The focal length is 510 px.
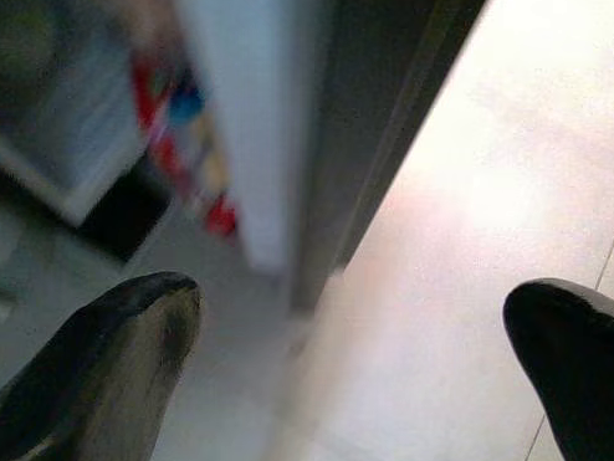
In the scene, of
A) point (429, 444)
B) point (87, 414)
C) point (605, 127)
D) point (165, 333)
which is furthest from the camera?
point (605, 127)

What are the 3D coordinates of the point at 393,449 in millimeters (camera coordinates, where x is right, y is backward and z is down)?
(111, -629, 280)

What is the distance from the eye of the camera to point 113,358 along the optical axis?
68 mm

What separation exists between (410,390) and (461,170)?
1.076 ft

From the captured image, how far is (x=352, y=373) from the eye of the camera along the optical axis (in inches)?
25.68

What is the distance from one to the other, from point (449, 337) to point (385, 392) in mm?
114

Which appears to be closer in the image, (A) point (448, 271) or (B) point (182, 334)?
(B) point (182, 334)

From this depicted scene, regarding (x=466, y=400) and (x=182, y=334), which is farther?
(x=466, y=400)

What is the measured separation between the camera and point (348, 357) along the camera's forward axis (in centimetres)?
65.8

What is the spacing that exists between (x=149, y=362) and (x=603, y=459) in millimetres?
72

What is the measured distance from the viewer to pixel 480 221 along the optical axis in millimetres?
723

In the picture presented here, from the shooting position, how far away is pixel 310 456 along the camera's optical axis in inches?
24.47

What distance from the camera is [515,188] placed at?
2.436 feet

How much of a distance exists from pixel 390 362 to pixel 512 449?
0.195 m

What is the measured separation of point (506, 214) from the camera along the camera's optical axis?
28.73 inches

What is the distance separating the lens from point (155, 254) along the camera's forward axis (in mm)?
673

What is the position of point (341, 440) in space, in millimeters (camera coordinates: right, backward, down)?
(44, -629, 268)

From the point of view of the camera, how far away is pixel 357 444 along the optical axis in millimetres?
629

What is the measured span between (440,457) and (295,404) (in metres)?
0.199

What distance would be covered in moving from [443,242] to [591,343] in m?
0.650

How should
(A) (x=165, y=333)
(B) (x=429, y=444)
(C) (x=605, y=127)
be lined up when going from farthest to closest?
(C) (x=605, y=127), (B) (x=429, y=444), (A) (x=165, y=333)

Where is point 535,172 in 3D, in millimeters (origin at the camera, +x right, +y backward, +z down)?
(347, -753, -88)

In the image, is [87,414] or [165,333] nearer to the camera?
[87,414]
